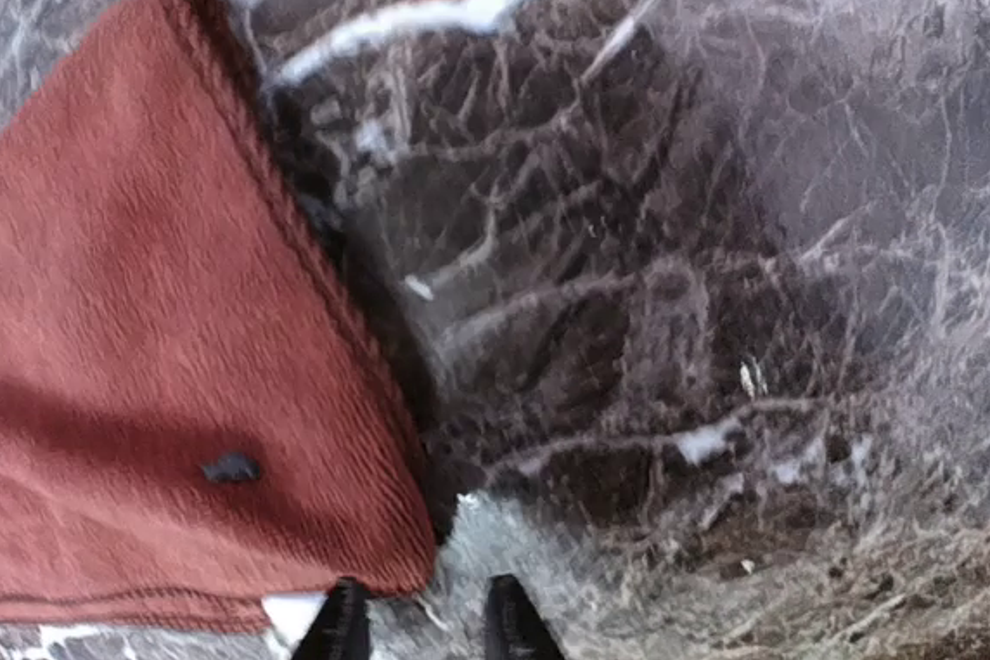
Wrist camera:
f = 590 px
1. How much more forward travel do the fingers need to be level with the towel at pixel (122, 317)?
4.6 cm forward.
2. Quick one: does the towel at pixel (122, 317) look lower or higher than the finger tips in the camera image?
The towel at pixel (122, 317) is higher in the camera image.
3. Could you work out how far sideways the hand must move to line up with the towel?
6.9 cm to the left or so.
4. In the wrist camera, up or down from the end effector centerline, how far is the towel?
Moving 3.1 cm up aligns it.
